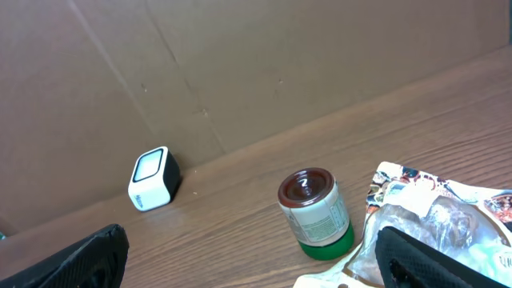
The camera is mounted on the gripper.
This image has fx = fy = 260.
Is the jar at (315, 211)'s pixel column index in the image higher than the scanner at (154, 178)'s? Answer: Yes
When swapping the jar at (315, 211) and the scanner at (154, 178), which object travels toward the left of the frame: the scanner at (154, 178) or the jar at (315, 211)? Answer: The jar
